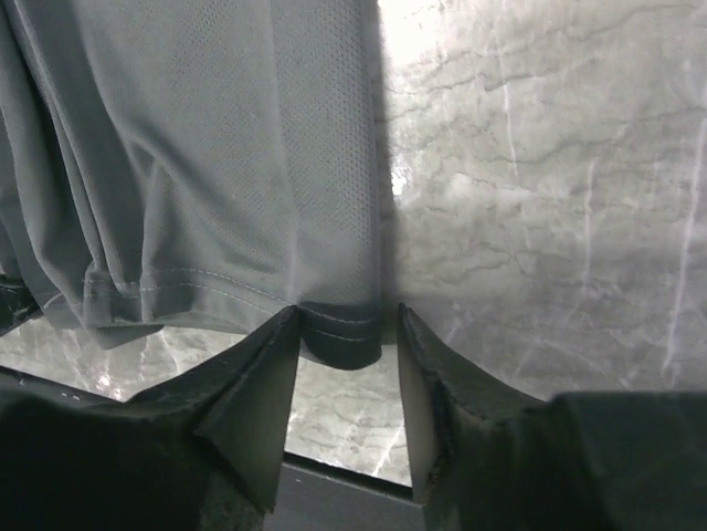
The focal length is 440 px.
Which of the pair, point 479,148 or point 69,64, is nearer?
point 479,148

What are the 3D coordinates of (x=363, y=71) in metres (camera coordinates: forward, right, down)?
(0.118, 0.001, -0.052)

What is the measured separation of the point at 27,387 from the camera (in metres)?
0.286

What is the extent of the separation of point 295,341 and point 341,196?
0.048m

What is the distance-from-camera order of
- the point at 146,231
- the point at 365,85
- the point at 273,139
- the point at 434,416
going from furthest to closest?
the point at 146,231
the point at 273,139
the point at 365,85
the point at 434,416

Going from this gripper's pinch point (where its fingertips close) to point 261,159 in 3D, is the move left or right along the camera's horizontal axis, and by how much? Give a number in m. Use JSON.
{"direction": "left", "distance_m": 0.028}

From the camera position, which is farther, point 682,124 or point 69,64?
point 69,64

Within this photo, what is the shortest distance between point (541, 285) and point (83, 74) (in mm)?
171

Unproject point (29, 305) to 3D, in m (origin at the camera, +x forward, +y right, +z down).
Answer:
(0.215, -0.166, 0.021)

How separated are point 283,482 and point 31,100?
19.8 cm

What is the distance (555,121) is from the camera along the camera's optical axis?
0.357 ft

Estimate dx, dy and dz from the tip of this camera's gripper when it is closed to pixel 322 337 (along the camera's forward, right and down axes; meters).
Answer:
(0.001, -0.008, 0.007)

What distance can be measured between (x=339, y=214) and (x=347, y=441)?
0.351 feet

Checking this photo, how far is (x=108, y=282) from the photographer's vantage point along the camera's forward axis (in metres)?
0.171

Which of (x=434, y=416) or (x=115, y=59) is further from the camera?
(x=115, y=59)

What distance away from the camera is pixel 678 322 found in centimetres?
11.7

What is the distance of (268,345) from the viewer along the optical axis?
0.346ft

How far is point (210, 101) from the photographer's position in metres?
0.144

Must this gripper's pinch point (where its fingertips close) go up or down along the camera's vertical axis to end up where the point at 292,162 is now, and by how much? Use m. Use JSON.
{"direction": "up", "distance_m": 0.050}

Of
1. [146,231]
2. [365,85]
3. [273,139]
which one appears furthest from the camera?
[146,231]

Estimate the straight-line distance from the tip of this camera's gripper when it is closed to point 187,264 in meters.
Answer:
0.073

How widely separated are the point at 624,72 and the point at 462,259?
63mm

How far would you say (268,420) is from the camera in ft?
0.334

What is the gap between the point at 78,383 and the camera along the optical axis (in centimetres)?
26.0

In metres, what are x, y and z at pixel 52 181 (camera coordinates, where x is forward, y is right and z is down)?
(0.167, -0.120, -0.031)

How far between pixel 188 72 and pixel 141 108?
2.7 centimetres

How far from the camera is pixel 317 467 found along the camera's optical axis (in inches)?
7.98
